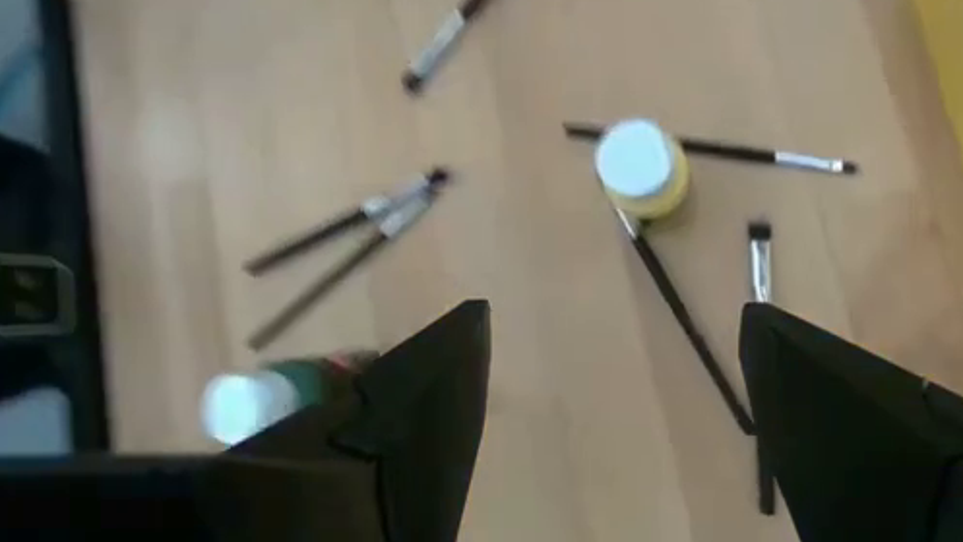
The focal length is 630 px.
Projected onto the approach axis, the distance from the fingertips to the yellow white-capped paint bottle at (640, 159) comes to 11.3 cm.
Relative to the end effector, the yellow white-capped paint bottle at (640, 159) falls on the right.
